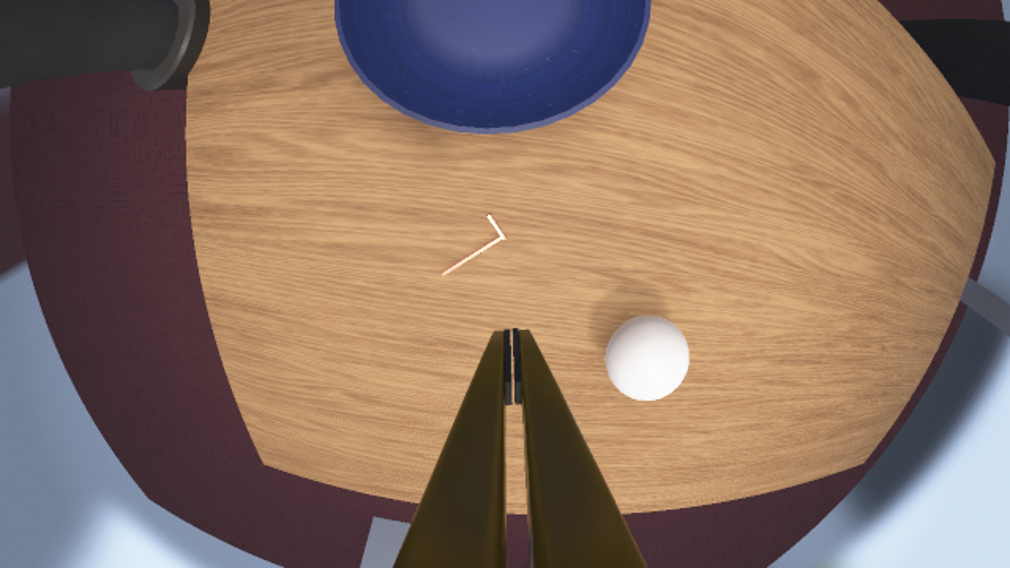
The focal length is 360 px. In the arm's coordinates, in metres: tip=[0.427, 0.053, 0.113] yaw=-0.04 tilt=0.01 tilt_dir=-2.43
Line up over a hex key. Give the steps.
Hex key: at (482, 248)
Spot straight below the gripper: (509, 243)
Gap right in the image ≈ -0.017 m
Gap up in the image ≈ -0.001 m
Image right, in the arm's axes = (cos(yaw), sin(yaw)) = (cos(-0.04), sin(-0.04)) = (0.999, -0.040)
Image up, in the arm's axes = (-sin(yaw), cos(yaw)) = (0.040, 0.999)
Move = gap right * image right + gap up * image up = -0.017 * (0.999, -0.040) + (-0.001) * (0.040, 0.999) = (-0.017, 0.000) m
Target = tip + move = (0.427, 0.053) + (-0.017, 0.000) = (0.410, 0.053) m
Length of the move = sqrt((-0.017)^2 + 0.000^2) = 0.017 m
Lined up before the move (within 0.02 m)? 0.017 < 0.02, so yes
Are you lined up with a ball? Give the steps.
Ball: at (647, 357)
Spot straight below the gripper: (509, 243)
Gap right in the image ≈ 0.078 m
Gap up in the image ≈ -0.054 m
Image right, in the arm's axes = (cos(yaw), sin(yaw)) = (cos(-0.04), sin(-0.04)) = (0.999, -0.040)
Image up, in the arm's axes = (-sin(yaw), cos(yaw)) = (0.040, 0.999)
Move = gap right * image right + gap up * image up = 0.078 * (0.999, -0.040) + (-0.054) * (0.040, 0.999) = (0.076, -0.057) m
Target = tip + move = (0.427, 0.053) + (0.076, -0.057) = (0.503, -0.004) m
Length of the move = sqrt(0.076^2 + (-0.057)^2) = 0.095 m
Lined up (within 0.02 m)? 0.095 >= 0.02, so no
